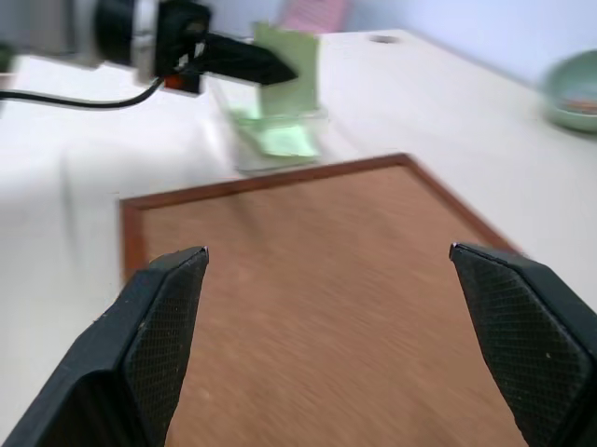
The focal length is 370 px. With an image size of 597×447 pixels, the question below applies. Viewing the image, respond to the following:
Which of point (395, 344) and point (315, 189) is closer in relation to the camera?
point (395, 344)

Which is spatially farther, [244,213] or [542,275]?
[244,213]

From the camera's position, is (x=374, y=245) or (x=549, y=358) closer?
(x=549, y=358)

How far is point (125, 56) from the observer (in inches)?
8.95

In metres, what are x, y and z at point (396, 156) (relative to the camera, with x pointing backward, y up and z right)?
(-0.392, 0.072, 0.110)

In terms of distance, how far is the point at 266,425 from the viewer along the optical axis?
0.607ft

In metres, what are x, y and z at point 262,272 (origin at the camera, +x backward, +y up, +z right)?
(-0.263, -0.034, -0.022)

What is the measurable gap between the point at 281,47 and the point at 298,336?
20.3 centimetres

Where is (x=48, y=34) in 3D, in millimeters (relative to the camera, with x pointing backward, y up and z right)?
(-213, 111, -144)

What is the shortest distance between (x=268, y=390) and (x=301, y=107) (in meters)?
0.21

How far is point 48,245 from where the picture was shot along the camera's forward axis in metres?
0.28

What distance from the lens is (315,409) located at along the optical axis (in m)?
0.19

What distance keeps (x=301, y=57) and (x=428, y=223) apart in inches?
6.67

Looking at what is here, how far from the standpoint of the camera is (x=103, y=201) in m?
0.33

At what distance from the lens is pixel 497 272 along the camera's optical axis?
0.08m

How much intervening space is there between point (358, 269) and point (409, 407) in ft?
0.33

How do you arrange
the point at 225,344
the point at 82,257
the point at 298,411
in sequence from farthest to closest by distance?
the point at 82,257
the point at 225,344
the point at 298,411

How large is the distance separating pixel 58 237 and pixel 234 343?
0.18m

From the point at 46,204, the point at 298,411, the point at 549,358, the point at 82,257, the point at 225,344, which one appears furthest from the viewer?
the point at 46,204

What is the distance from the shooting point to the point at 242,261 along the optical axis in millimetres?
270

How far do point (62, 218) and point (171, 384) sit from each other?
0.29m

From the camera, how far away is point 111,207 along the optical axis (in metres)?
0.32

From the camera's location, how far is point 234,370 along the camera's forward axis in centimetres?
20.7
